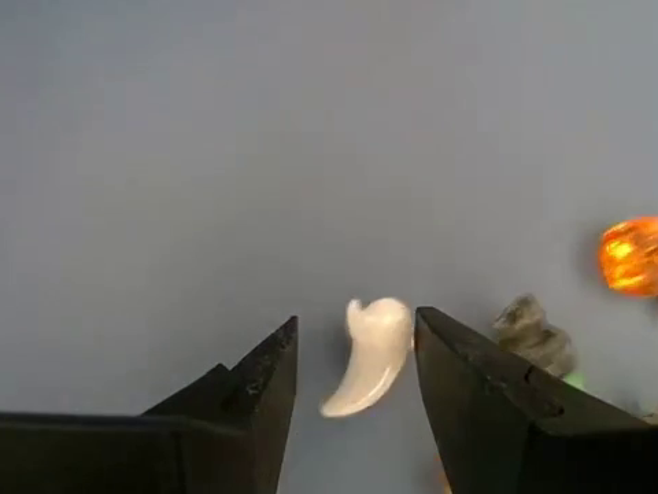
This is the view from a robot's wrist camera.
1. In this photo, does pixel (x=492, y=25) lie less than 10 inches from the point the shot was taken from? Yes or no?
Yes.
2. In this photo, does pixel (x=427, y=390) lie less than 2.7 inches from the point the shot was taken from? Yes or no?
No.
3. In this photo, does pixel (x=252, y=30) lie less than 2.1 inches from the point the shot was taken from? Yes or no?
No.
4. In this photo, does pixel (x=77, y=32) lie less than 6 inches from the point the shot was taken from? Yes or no?
Yes.
